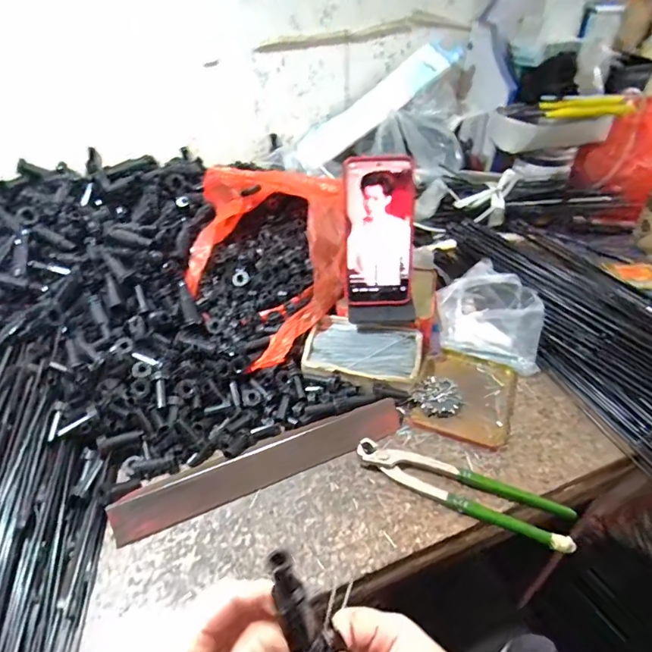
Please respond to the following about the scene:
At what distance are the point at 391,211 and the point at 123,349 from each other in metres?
0.329

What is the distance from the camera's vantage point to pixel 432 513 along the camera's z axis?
1.442 ft

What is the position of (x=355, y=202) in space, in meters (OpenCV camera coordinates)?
(0.033, -0.138, 0.528)

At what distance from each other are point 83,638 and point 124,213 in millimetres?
513

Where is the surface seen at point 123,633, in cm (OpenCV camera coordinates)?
(-15.8, 24.0, 37.0)

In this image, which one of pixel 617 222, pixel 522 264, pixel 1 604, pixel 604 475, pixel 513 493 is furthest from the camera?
pixel 617 222

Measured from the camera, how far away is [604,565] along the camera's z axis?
0.551 metres

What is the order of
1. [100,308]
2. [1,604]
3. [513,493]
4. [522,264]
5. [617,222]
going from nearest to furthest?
1. [1,604]
2. [513,493]
3. [100,308]
4. [522,264]
5. [617,222]

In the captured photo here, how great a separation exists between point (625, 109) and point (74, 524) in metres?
1.021

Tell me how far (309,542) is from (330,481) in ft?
0.199

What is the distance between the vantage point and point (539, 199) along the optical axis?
0.779 meters

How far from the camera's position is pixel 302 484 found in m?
0.462

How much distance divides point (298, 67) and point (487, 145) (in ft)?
1.217

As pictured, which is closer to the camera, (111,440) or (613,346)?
(111,440)

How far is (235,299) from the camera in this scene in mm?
581

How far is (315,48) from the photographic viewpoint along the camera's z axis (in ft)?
2.537

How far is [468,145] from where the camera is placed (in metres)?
0.838

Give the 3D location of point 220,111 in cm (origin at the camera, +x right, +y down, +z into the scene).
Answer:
(-17.0, -34.9, 77.0)

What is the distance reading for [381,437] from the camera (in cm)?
50.3

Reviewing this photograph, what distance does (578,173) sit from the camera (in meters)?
0.841

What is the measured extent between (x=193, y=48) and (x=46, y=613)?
0.725m

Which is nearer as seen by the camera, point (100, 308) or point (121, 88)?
point (100, 308)

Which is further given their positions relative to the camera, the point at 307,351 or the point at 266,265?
the point at 266,265
